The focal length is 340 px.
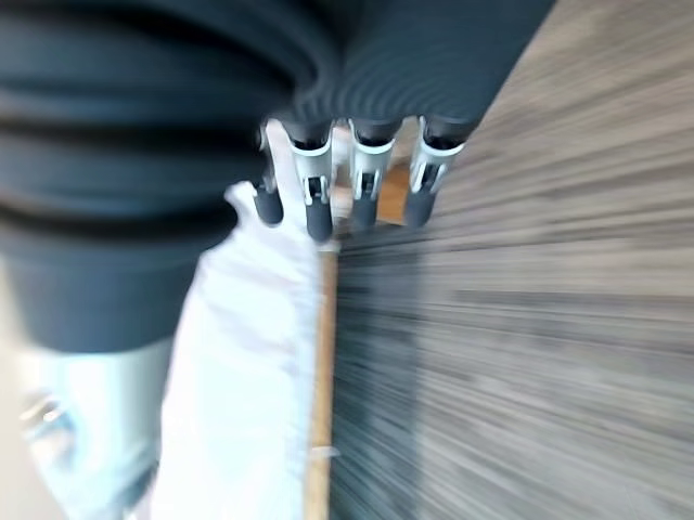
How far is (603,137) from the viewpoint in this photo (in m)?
0.55

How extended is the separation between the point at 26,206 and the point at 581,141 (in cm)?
72.9

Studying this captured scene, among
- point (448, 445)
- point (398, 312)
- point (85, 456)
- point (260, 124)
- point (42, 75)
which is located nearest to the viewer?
point (42, 75)

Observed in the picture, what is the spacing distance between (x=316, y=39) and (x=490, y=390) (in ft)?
2.52

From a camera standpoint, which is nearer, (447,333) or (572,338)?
(572,338)

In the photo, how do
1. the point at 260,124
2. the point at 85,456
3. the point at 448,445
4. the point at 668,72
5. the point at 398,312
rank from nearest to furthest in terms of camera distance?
the point at 260,124 → the point at 85,456 → the point at 668,72 → the point at 448,445 → the point at 398,312

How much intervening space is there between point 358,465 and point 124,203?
1.14m

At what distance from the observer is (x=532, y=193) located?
0.64 m

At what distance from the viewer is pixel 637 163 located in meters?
0.51

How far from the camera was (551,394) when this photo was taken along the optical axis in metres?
0.60

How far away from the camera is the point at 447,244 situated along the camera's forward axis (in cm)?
80.8

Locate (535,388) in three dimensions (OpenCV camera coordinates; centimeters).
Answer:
(37.1, 20.3, 62.3)

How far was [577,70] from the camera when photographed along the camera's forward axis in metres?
0.58

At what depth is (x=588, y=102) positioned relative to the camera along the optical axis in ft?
1.86

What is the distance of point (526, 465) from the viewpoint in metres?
0.63

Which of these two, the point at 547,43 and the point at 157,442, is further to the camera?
the point at 547,43

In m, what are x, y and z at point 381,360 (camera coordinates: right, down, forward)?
(0.145, 0.240, 0.980)

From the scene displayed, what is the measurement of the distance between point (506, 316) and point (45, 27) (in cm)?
74.5

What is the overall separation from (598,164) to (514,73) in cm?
26.7

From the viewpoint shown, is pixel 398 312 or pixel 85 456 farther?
pixel 398 312

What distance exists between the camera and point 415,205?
0.15 meters

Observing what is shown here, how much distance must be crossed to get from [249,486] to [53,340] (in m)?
0.62

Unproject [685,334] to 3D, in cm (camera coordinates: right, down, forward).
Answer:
(47.8, 7.8, 45.6)
